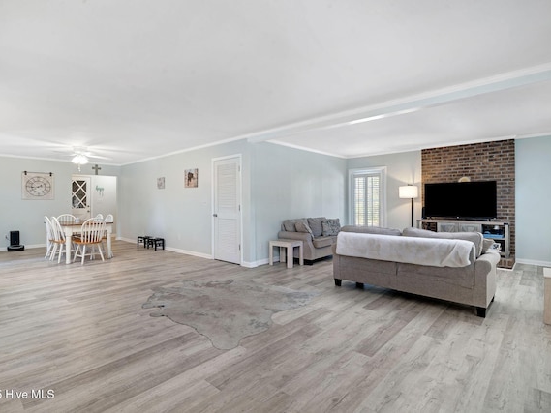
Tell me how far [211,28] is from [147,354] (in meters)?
2.46

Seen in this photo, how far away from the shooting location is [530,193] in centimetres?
559

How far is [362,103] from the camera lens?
12.1 ft

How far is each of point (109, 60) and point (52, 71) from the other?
655 mm

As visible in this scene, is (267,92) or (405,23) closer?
(405,23)

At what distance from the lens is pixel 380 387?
1977mm

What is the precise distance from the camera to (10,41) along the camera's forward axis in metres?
2.27

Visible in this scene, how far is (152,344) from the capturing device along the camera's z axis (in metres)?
2.57

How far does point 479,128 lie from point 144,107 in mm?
5093

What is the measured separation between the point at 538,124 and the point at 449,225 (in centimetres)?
227

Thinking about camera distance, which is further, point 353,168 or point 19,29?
point 353,168

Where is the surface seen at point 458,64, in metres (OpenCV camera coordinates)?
(1.59, -1.24, 2.66)

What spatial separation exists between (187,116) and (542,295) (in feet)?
16.9

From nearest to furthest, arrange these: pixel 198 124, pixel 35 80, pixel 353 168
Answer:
1. pixel 35 80
2. pixel 198 124
3. pixel 353 168

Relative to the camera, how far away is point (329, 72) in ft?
9.21

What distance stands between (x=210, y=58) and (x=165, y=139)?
3.66 m

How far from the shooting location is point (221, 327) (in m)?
2.90

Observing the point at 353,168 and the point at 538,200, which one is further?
the point at 353,168

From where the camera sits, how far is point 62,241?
620 centimetres

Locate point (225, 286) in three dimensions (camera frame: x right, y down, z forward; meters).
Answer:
(-0.70, 1.12, 4.28)

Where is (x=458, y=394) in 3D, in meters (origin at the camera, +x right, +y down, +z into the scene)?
(1.14, 1.17, 1.91)

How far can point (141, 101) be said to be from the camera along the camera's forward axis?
3620mm

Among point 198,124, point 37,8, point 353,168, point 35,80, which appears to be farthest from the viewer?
point 353,168
